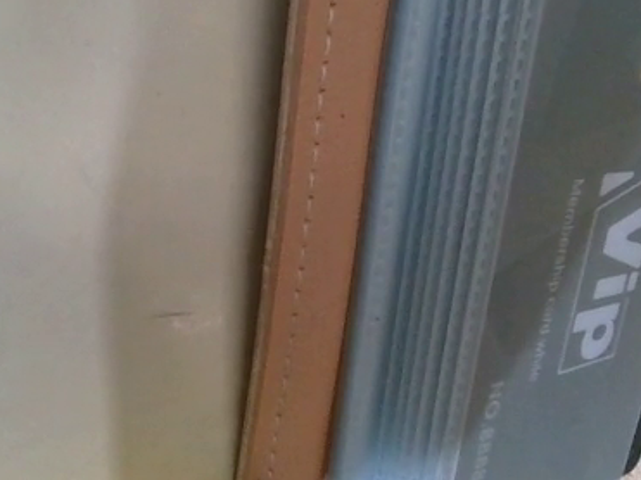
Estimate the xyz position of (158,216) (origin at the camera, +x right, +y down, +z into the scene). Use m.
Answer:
(-0.018, -0.003, 0.072)

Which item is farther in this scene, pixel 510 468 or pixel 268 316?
pixel 510 468

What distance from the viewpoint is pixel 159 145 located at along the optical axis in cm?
7.0

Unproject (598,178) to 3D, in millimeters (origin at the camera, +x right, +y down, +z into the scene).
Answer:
(36, -8, 94)

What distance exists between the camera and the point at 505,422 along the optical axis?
9.8 cm

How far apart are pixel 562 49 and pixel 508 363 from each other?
4.0cm

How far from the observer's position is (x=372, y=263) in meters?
0.080

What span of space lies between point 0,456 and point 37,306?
0.017 metres

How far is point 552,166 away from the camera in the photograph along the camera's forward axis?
0.087 metres

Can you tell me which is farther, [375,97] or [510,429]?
[510,429]

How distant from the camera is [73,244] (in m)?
0.067

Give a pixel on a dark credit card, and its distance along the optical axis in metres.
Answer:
(593,208), 0.096 metres

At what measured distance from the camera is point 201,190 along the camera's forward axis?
0.245 feet

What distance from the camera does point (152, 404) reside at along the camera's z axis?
7.8 centimetres

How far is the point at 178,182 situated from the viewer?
0.073 metres

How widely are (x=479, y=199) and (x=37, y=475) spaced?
5.9cm
